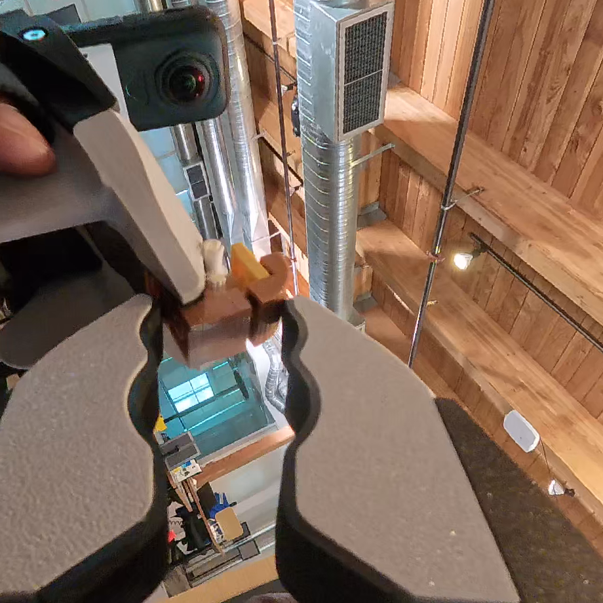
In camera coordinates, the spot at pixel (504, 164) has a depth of 331.9 cm.
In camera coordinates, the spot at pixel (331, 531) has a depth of 6.9 cm.
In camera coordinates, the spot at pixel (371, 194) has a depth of 484.9 cm.
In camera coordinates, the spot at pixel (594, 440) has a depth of 353.7 cm.
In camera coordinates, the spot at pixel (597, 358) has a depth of 341.3 cm.
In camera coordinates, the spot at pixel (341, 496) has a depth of 7.5 cm.
